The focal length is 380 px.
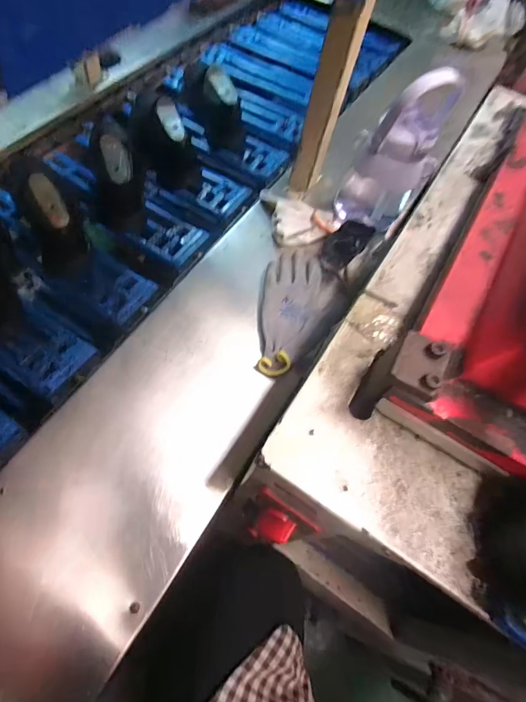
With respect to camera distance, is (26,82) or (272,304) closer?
(26,82)

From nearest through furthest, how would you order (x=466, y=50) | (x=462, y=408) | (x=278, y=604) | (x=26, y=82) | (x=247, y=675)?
1. (x=26, y=82)
2. (x=462, y=408)
3. (x=247, y=675)
4. (x=278, y=604)
5. (x=466, y=50)

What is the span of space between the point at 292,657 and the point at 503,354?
45.3cm

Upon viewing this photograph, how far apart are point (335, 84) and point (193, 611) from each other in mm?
788

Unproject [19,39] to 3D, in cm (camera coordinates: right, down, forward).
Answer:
(-12.7, -16.1, 18.0)

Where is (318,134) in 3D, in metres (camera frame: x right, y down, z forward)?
(0.081, -0.337, 0.599)

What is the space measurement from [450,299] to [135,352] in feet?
1.20

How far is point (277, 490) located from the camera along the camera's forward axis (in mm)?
342

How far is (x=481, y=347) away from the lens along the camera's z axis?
31.0 cm

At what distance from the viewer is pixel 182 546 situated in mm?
404

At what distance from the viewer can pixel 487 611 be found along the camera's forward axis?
282 mm

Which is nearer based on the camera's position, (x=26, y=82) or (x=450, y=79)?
(x=26, y=82)

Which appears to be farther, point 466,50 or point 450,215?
point 466,50

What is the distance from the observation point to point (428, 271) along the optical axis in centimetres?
43.1

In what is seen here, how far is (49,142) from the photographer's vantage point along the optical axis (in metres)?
0.72

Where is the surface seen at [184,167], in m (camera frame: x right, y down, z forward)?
(-0.159, -0.361, 0.726)

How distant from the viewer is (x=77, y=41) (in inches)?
8.14

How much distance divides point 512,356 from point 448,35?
121.5 cm

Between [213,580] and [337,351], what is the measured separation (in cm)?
44.3

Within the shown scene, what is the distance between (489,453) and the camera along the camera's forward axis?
297 millimetres

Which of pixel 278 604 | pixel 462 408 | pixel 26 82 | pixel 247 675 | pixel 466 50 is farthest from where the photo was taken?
pixel 466 50

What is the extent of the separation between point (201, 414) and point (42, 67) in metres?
0.37

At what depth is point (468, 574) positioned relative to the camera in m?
0.29
